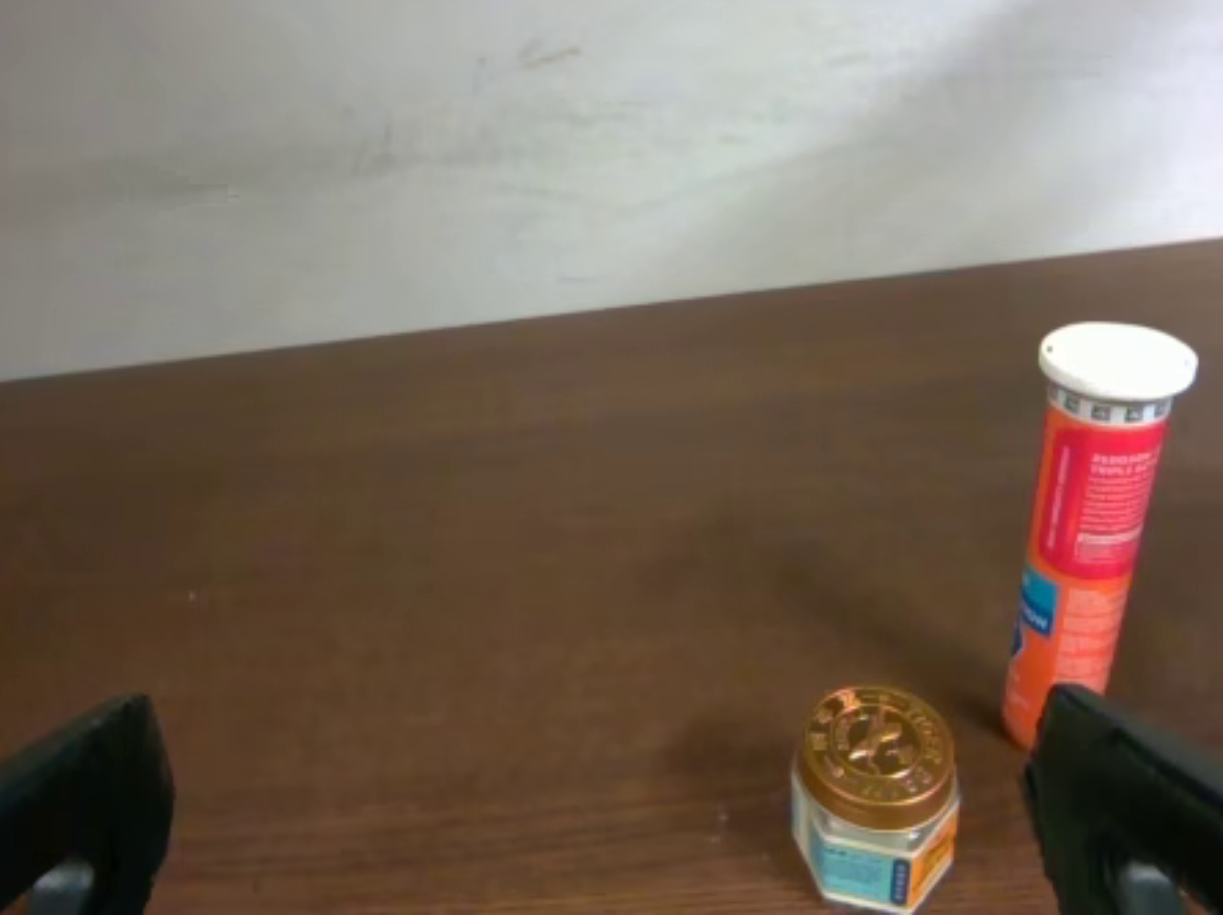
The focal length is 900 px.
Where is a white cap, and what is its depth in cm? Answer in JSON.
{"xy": [1128, 364], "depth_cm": 21.9}
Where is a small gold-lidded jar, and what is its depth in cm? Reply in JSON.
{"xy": [875, 781], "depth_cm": 21.9}
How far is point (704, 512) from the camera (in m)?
0.413
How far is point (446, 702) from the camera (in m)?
0.331
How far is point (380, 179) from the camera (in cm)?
60.0
